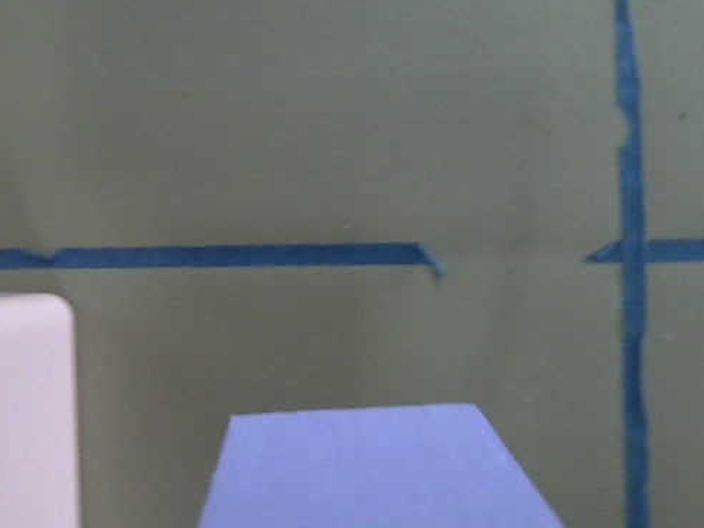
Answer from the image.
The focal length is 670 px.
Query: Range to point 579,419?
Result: 300 mm
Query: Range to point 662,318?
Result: 296 mm
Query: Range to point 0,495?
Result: 234 mm
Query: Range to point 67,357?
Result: 299 mm
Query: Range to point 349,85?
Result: 296 mm
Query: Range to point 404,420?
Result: 180 mm
